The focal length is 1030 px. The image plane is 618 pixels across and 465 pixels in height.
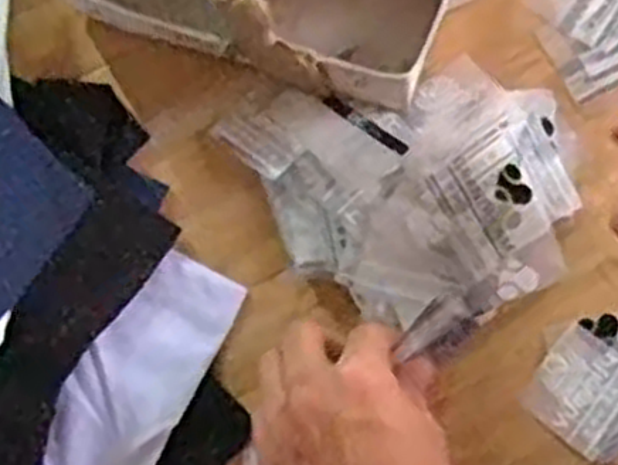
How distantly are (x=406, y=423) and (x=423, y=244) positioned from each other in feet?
0.372

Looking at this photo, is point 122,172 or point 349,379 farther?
point 122,172

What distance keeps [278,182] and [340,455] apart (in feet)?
0.532

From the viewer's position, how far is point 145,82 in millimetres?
587

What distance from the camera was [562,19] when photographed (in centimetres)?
57.8

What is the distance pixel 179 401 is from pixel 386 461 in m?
0.146

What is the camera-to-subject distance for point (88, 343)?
1.822 ft

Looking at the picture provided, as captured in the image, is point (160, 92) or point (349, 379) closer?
point (349, 379)

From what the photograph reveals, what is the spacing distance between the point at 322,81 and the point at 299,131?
0.106 ft

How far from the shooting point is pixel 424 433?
17.99 inches

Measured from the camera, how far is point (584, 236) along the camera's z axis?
551 mm

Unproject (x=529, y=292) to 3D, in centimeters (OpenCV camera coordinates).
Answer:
(11.7, 3.2, 54.4)

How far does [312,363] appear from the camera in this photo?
47.4 centimetres

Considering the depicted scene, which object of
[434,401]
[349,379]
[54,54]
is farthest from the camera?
[54,54]

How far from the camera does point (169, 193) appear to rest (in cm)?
57.3

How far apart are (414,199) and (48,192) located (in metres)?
0.191

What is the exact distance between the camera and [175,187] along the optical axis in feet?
1.884

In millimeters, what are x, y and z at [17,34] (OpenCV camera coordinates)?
(-166, -113, 593)

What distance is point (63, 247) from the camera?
546mm

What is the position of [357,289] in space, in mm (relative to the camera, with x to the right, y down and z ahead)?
(26, 30, 544)

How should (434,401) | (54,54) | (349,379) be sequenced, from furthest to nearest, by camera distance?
(54,54)
(434,401)
(349,379)

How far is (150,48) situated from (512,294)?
24.8 cm
